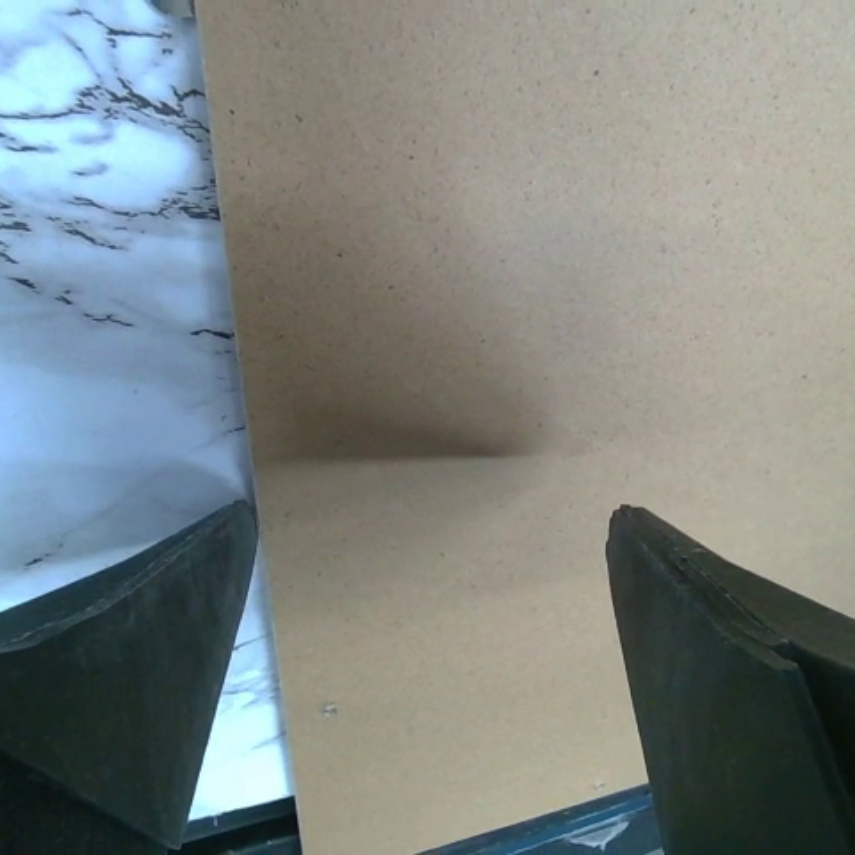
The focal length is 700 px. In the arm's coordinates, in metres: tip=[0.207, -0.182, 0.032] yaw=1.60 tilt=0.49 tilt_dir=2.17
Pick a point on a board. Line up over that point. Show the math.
Board: at (602, 268)
Spot straight below the gripper: (407, 480)
Gap right in the image ≈ 0.043 m
Gap up in the image ≈ 0.046 m
Image right, in the arm's axes = (cos(yaw), sin(yaw)) = (cos(1.60), sin(1.60)) = (-0.029, 1.000)
Image up, in the arm's axes = (-sin(yaw), cos(yaw)) = (-1.000, -0.029)
Move = gap right × image right + gap up × image up = 0.043 × (-0.029, 1.000) + 0.046 × (-1.000, -0.029) = (-0.047, 0.042) m
Target = tip + move = (0.207, -0.182) + (-0.047, 0.042) = (0.160, -0.140) m
Length of the move = √((-0.047)² + 0.042²) = 0.063 m
Lined up to begin with (within 0.02 m)? 0.063 ≥ 0.02, so no
